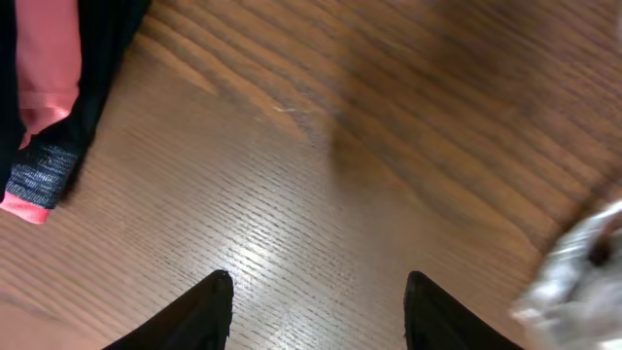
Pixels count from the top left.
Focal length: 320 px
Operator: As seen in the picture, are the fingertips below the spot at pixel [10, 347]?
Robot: No.
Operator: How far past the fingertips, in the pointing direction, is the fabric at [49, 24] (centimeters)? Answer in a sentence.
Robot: The gripper's remaining advance to be level with the fabric at [49, 24] is 8.4cm.
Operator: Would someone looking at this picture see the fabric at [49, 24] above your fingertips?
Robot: Yes.
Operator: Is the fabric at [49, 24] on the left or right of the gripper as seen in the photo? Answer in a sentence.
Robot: The lateral correction needed for the fabric at [49, 24] is to the left.
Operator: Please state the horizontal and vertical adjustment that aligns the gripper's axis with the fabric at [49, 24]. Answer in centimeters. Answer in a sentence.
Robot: The in-plane displacement from the gripper axis to the fabric at [49, 24] amounts to 11.7cm left and 7.1cm up.
